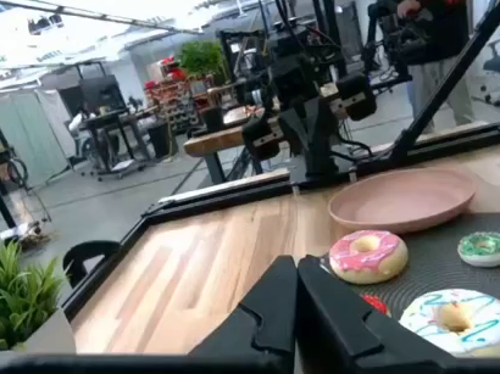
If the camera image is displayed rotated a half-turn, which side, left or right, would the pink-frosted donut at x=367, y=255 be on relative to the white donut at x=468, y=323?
right
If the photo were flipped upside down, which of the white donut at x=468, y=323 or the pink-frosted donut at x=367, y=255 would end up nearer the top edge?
the white donut
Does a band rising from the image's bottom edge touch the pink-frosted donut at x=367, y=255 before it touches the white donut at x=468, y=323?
no
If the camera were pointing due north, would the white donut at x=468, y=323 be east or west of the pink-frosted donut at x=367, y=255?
east
